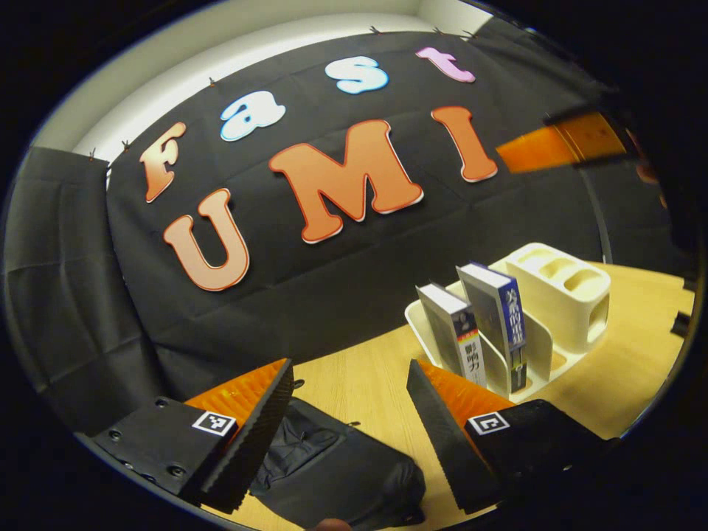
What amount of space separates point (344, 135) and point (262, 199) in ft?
1.056

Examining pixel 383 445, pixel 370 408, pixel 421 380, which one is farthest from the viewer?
pixel 370 408

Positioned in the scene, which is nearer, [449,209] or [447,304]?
[447,304]

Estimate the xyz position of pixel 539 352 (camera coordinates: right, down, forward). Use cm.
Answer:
(33.0, 17.0, 29.4)

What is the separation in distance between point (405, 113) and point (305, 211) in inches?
18.24

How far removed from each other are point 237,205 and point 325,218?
0.904 feet

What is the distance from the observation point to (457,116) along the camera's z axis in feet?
1.767

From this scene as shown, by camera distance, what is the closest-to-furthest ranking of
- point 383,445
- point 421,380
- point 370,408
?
1. point 421,380
2. point 383,445
3. point 370,408

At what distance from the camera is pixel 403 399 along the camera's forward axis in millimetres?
440

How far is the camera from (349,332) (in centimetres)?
75.2

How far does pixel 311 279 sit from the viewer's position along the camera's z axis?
706 millimetres

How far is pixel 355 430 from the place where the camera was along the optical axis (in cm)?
35.0

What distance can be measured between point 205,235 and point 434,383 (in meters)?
0.771

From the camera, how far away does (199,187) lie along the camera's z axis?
1.987 feet

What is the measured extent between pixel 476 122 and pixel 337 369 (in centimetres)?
100.8

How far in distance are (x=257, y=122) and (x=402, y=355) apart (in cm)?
90.8

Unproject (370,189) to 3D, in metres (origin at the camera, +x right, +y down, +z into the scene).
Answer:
(0.048, -0.244, 0.632)

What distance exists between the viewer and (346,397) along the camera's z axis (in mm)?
518

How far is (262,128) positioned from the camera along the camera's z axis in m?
0.571

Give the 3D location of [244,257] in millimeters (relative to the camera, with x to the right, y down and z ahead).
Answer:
(-333, -31, 665)

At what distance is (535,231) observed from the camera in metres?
0.584

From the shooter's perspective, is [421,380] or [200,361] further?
[200,361]

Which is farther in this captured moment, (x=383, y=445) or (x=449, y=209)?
(x=449, y=209)
